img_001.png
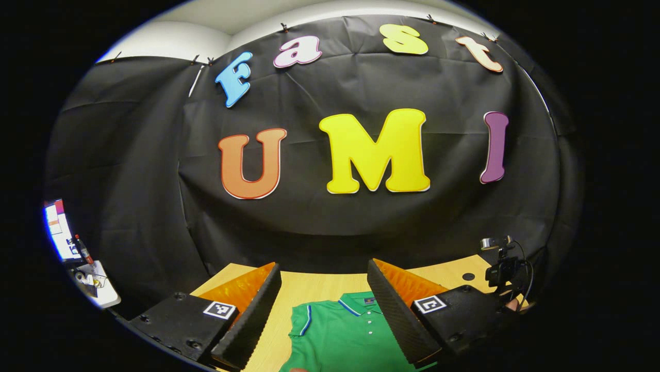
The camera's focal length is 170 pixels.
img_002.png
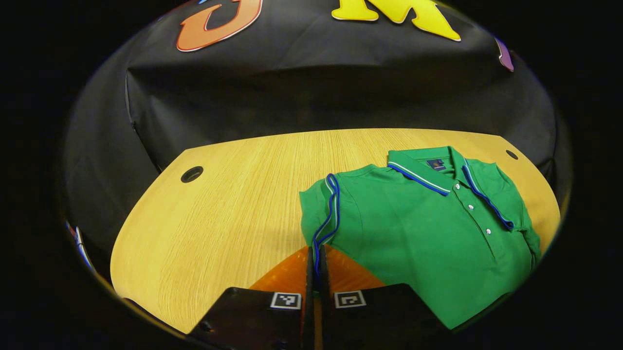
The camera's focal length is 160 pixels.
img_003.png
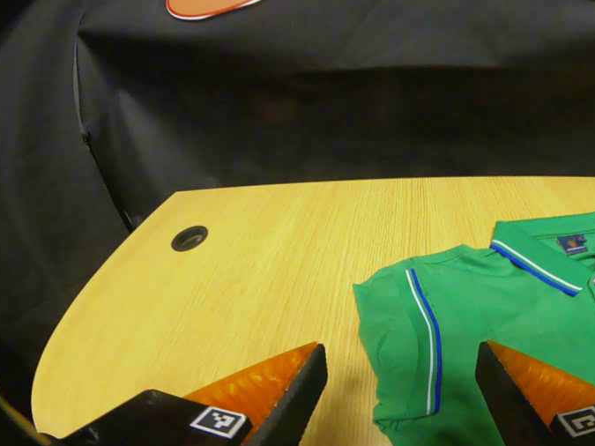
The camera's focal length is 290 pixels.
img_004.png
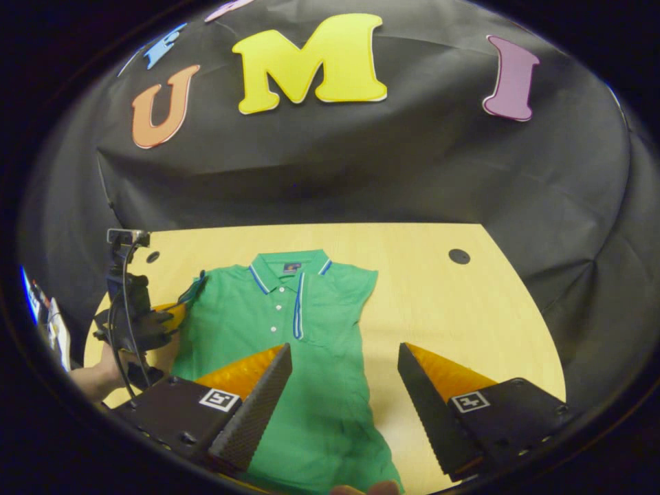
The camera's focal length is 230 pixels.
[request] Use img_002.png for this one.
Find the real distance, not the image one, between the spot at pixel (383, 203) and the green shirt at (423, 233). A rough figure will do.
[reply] Around 6 cm.
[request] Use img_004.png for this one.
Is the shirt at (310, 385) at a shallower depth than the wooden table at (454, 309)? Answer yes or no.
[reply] Yes.
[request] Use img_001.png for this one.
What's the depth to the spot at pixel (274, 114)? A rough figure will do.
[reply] Around 49 cm.
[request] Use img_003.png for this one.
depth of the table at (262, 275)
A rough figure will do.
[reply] Around 28 cm.
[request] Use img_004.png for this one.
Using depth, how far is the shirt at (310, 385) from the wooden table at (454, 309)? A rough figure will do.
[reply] Around 28 cm.
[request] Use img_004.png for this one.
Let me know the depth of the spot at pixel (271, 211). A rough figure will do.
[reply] Around 62 cm.
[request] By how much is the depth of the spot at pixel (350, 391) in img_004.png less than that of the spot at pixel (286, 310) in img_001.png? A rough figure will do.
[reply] 9 cm.
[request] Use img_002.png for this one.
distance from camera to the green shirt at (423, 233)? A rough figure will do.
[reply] Around 12 cm.
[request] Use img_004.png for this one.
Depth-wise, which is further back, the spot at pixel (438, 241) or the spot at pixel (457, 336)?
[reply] The spot at pixel (438, 241).
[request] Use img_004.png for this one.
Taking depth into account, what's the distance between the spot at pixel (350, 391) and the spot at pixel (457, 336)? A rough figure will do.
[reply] Around 20 cm.
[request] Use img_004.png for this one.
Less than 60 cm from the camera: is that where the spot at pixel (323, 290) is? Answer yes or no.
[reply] Yes.
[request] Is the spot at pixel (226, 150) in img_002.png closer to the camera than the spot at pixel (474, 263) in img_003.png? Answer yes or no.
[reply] No.
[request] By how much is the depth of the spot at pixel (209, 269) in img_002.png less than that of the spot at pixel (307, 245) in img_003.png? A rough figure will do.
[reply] 19 cm.
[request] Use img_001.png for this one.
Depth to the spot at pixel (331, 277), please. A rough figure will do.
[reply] Around 49 cm.
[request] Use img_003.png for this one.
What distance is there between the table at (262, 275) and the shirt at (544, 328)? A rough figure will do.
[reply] Around 25 cm.
